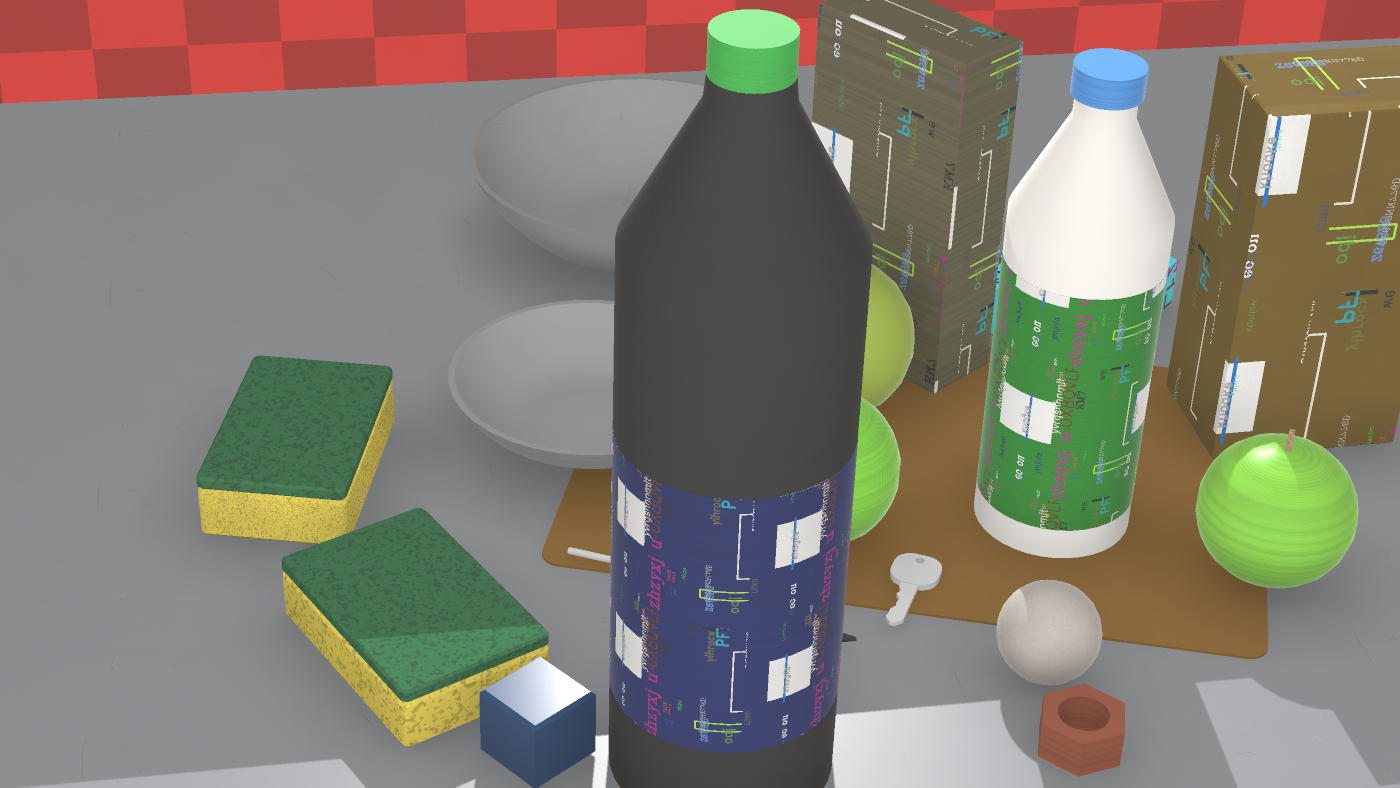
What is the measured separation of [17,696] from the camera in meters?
0.980

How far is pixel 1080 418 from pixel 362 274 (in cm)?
41.1

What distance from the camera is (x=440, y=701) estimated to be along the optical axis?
957 mm

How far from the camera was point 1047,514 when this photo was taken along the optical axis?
106.3 cm

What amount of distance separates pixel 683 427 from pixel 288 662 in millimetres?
256

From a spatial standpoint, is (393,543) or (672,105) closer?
(393,543)

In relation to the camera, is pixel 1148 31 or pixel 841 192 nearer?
pixel 841 192

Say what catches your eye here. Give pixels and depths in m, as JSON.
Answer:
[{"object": "block", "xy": [537, 722], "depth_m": 0.928}]

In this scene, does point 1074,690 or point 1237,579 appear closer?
point 1074,690

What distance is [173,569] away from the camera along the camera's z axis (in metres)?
1.052

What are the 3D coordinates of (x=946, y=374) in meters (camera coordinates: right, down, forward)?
(0.119, -0.009, 1.182)

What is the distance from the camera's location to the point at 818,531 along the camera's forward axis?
0.863 metres

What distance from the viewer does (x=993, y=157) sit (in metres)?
1.133

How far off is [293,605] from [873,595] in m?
0.245

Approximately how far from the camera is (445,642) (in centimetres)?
96.9

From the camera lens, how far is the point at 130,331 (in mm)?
1210

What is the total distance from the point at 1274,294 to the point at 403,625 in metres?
0.417

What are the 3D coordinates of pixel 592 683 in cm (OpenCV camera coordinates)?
(-4.4, 11.8, 99.7)
